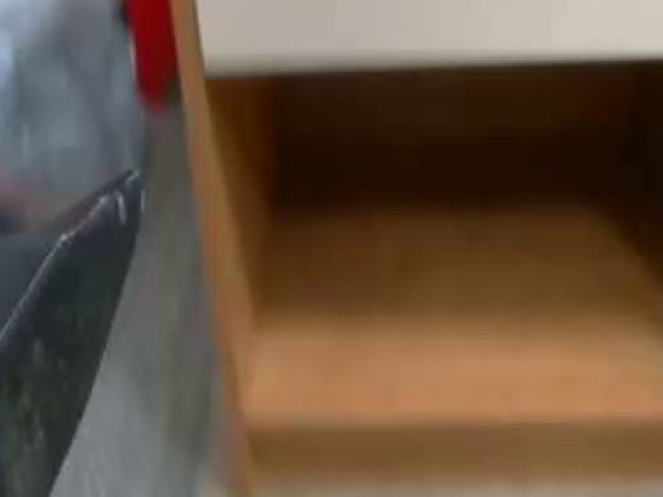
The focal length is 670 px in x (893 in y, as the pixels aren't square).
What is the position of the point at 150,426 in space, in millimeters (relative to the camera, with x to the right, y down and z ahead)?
(-148, 108, 565)

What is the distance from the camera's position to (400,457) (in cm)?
49.6

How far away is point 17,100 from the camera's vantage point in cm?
63.3

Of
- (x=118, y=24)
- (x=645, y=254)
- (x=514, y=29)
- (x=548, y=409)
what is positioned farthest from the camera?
(x=118, y=24)

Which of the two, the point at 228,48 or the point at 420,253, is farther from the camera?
the point at 420,253

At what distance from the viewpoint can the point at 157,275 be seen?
0.683 metres

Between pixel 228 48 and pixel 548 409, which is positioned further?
pixel 548 409

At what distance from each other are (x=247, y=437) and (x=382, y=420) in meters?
0.095

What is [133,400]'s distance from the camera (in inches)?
23.03

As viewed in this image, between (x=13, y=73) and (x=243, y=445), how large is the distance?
0.357m

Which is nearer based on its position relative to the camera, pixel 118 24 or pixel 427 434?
pixel 427 434

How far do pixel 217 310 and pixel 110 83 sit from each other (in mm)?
365

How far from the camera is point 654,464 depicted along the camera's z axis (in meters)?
0.496

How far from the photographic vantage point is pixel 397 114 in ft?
2.331

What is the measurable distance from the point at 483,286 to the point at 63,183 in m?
0.413

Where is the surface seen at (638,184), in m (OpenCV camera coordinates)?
(0.299, -0.047, 0.638)

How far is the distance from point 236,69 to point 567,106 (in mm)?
465

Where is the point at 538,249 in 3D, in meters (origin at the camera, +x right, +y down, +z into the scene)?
(0.182, 0.000, 0.583)

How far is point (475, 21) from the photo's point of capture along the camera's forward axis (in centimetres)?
32.9

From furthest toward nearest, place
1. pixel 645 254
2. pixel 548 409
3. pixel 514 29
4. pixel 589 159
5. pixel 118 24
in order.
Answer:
pixel 118 24 → pixel 589 159 → pixel 645 254 → pixel 548 409 → pixel 514 29

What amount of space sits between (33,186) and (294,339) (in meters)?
0.309

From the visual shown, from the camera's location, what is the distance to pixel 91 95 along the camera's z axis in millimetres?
675

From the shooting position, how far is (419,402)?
0.480 m
